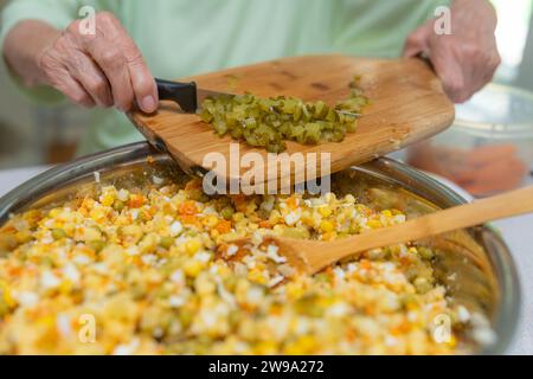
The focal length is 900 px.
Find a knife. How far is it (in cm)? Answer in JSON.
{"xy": [196, 95], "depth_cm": 75.8}
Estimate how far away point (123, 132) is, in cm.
96.5
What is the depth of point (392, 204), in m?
0.752
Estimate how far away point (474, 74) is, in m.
0.869
